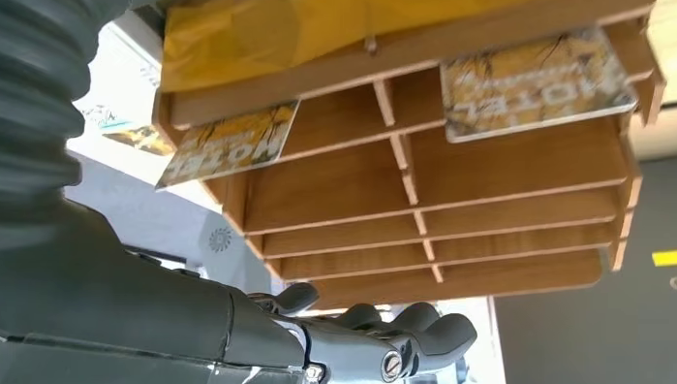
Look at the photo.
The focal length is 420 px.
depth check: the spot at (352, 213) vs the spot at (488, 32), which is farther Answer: the spot at (352, 213)
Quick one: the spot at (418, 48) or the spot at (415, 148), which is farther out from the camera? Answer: the spot at (415, 148)
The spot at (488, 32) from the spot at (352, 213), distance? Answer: 11.1 cm
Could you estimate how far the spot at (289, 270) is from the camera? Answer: 28.0 cm
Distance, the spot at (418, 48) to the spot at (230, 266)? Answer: 146.4 cm
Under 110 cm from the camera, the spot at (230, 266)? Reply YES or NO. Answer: NO
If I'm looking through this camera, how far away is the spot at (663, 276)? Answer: 34.4 cm
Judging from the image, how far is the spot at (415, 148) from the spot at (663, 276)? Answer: 28.9 cm
